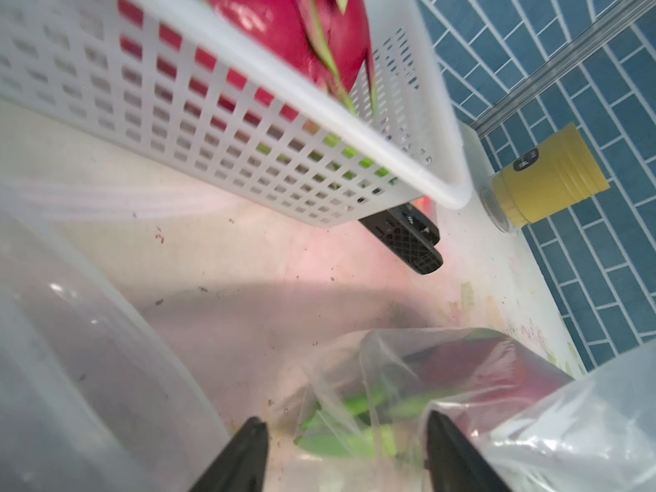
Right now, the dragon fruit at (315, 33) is 7 inches from the gripper tips.
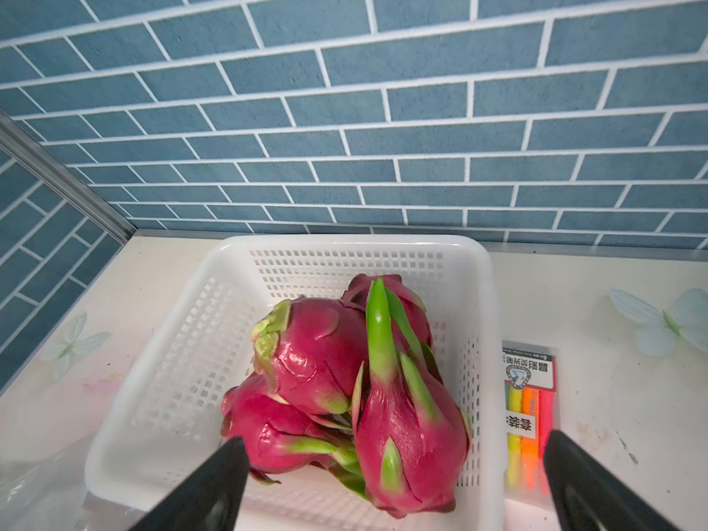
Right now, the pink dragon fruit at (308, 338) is 6 inches from the gripper tips.
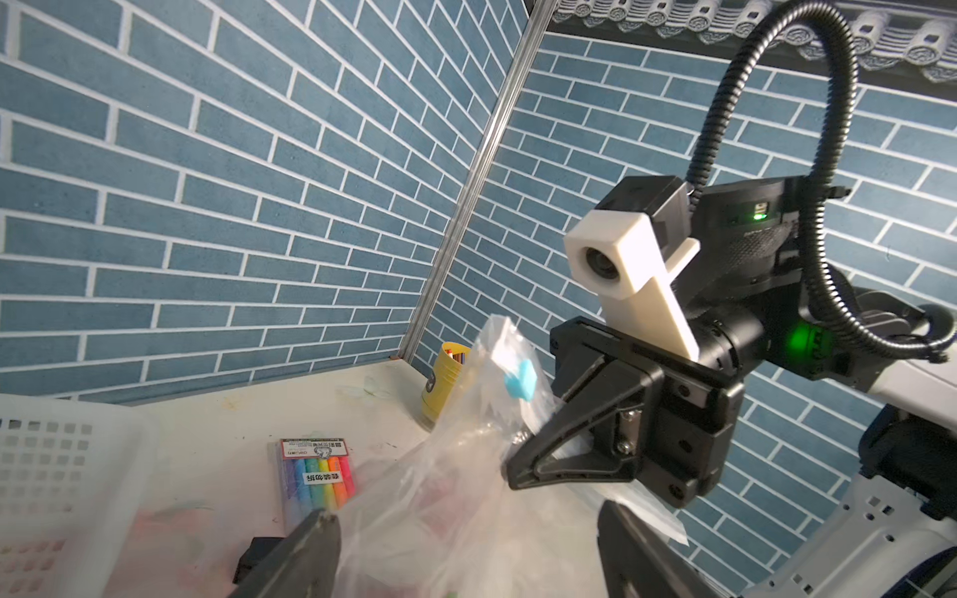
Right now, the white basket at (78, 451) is 16 inches from the gripper tips.
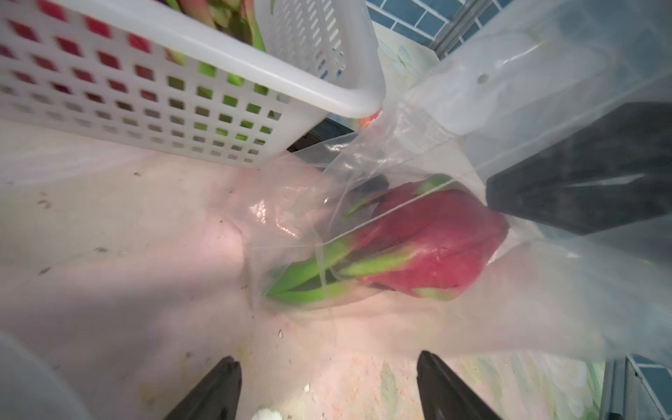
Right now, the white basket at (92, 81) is 6 inches from the gripper tips.
